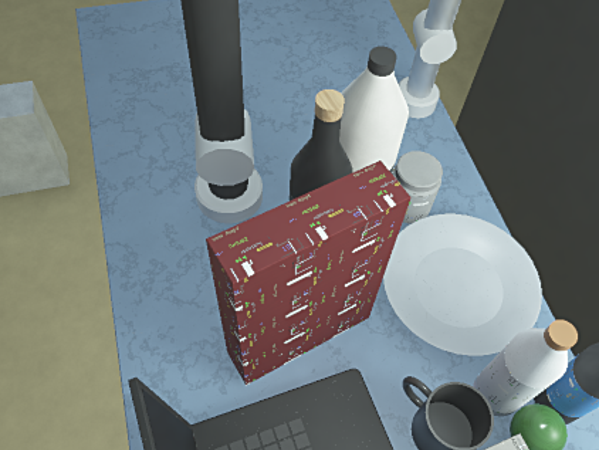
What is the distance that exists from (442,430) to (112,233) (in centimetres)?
53.9

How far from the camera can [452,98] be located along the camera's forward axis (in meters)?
2.130

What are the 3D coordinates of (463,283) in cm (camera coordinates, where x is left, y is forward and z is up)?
(-24.0, 83.1, -8.6)

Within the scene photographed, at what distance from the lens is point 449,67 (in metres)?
2.221

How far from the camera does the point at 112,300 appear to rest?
2.622 ft

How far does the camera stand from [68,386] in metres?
1.489

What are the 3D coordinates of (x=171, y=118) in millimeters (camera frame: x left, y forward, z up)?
(215, 988, 177)

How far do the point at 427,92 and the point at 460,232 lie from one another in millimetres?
262

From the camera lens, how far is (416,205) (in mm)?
843

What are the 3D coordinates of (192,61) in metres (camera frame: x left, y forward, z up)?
(0.119, 0.662, 0.181)

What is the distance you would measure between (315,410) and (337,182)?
0.312 meters

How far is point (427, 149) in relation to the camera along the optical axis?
975mm

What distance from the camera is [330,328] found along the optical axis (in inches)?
29.20

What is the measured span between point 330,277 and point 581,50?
2.868ft

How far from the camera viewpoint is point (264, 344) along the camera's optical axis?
65.8 cm

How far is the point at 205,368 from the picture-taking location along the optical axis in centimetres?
75.0
